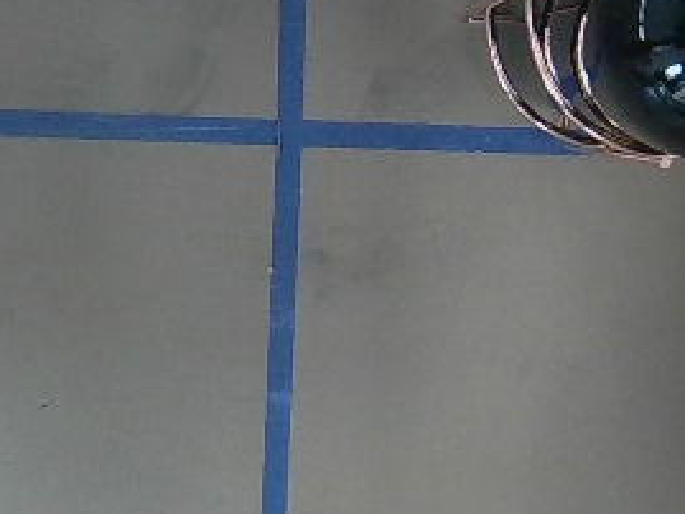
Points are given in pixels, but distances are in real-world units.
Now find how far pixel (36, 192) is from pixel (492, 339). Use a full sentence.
Between pixel (492, 339) and pixel (36, 192), the distance is 18.5 centimeters.
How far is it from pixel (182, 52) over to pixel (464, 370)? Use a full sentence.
Pixel (182, 52) and pixel (464, 370) are 16.3 centimeters apart.
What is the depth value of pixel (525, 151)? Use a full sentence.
Relative to the camera, pixel (525, 151) sits at a depth of 45.4 centimeters.
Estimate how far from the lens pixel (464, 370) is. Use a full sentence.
In camera coordinates, pixel (464, 370) has a depth of 46.5 centimeters.
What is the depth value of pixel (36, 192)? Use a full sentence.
The distance from the camera to pixel (36, 192) is 44.5 centimeters.
